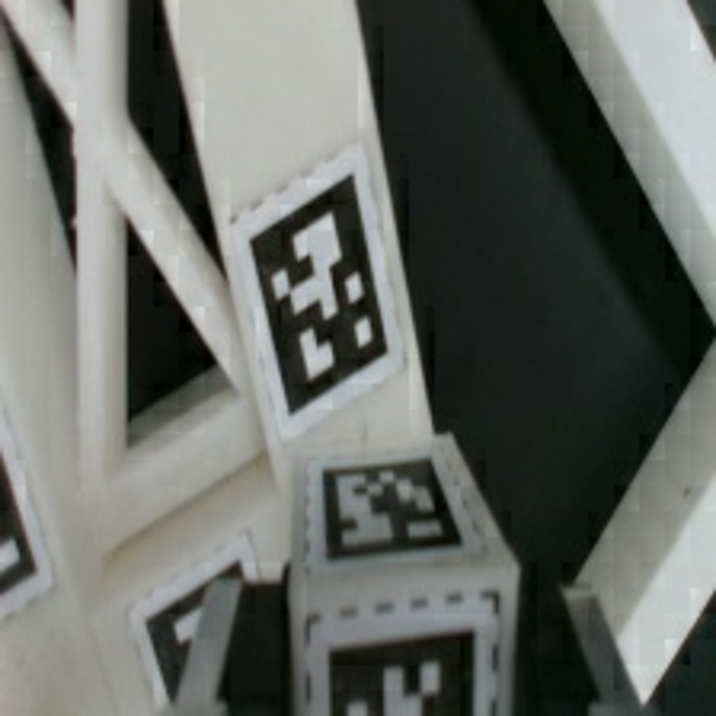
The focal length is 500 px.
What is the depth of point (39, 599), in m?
0.104
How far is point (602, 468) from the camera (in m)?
0.209
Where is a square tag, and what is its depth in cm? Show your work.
Pixel: (311, 257)
Edge pixels: (251, 307), (386, 279)
Size in pixels = √((386 - 251)² + (307 - 279)²) = 138 px
Actual size ≈ 2.8 cm
Depth = focal length · actual size / size in pixels = 500 · 2.8 / 138 = 10.1 cm
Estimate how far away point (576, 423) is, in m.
0.206
